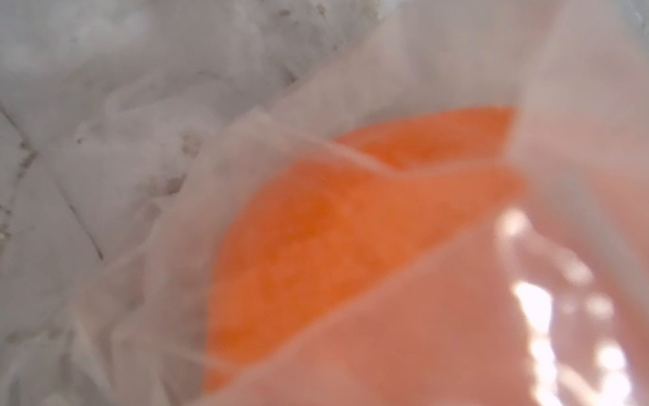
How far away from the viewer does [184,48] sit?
0.098 metres

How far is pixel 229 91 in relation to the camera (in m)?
0.104

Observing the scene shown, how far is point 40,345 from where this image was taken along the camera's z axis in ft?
0.251

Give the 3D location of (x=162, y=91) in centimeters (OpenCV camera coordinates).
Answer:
(-3.5, -2.2, 9.5)

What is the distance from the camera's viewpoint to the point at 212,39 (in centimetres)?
10.2

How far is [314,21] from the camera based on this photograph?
11.8 cm

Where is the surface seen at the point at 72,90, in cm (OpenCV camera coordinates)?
(-5.0, -2.2, 8.4)

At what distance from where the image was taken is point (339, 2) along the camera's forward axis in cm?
12.2

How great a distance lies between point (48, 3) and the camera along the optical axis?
3.25 inches

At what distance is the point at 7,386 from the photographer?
0.073 m

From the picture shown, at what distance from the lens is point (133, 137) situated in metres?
0.090
